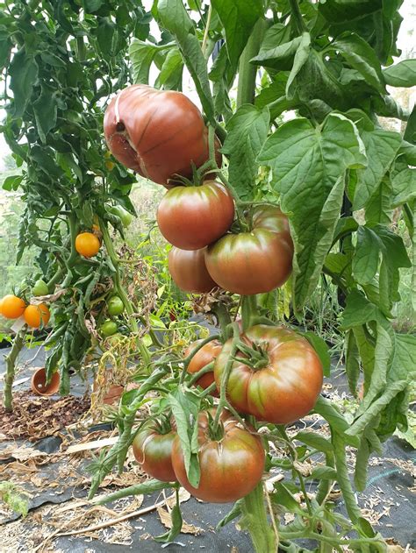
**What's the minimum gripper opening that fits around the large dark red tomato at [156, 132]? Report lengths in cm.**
10.3 cm

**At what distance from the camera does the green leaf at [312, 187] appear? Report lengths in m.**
0.516 m

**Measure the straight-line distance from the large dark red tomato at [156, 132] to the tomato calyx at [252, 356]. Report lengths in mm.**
198 mm

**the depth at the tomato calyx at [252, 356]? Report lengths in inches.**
22.9 in

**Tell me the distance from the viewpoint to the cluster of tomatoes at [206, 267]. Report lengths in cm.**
61.0 cm

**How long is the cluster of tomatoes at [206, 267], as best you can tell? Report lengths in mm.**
329 mm

